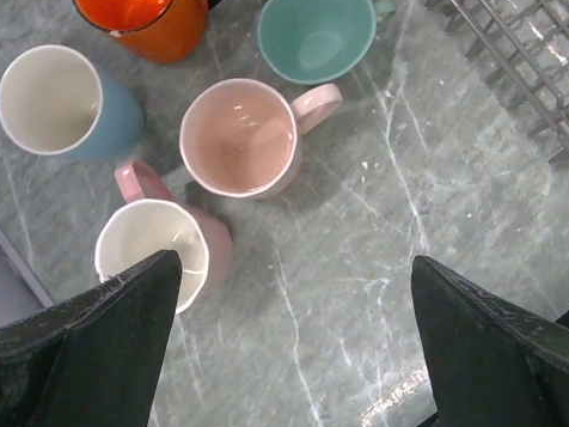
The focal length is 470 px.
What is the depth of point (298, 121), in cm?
35.4
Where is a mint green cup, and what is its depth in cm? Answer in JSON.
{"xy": [317, 26], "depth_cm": 41.8}
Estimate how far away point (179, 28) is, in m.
0.39
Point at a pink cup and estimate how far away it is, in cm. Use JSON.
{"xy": [243, 132], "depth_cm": 42.8}
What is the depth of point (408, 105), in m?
0.42
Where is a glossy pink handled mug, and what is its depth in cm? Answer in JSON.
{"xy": [152, 224], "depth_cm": 36.4}
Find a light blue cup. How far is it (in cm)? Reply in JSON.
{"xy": [59, 107], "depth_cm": 39.9}
